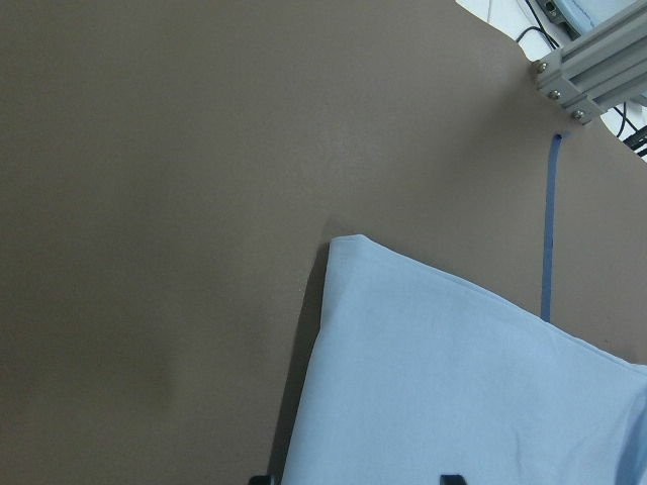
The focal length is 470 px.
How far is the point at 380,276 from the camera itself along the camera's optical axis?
0.27m

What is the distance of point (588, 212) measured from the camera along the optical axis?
15.67 inches

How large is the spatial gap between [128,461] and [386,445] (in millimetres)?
124

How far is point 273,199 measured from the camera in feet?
0.80

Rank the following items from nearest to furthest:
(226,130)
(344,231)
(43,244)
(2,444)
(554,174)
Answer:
1. (2,444)
2. (43,244)
3. (226,130)
4. (344,231)
5. (554,174)

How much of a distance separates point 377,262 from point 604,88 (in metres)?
0.26

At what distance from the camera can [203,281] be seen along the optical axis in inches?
8.46

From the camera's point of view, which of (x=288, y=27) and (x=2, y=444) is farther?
(x=288, y=27)

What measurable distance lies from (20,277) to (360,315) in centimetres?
15.6

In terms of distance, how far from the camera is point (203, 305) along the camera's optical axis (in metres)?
0.21

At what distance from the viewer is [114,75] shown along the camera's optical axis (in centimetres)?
21.8

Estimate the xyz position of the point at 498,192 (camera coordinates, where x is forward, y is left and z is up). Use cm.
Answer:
(34.2, -12.7, 3.8)

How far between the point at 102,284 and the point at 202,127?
0.09m

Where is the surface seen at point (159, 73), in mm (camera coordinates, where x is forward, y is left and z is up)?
(230, 81, 84)

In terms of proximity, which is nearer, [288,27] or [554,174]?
[288,27]

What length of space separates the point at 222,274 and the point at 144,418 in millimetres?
69

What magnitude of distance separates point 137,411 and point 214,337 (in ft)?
0.14

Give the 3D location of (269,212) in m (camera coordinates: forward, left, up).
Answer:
(0.241, 0.028, 0.017)

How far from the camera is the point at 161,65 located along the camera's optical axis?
0.23 m

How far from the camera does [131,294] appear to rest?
19.8 centimetres

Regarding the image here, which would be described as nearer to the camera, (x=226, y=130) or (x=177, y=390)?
(x=177, y=390)

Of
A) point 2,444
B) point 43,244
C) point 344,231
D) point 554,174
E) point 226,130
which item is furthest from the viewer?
point 554,174

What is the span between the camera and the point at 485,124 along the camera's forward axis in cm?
35.4
